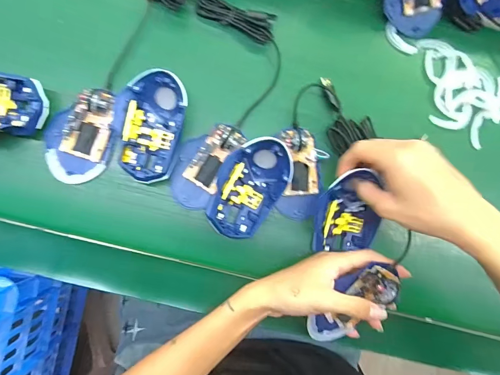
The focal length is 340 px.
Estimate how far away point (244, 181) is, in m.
0.362
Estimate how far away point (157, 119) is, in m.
0.360
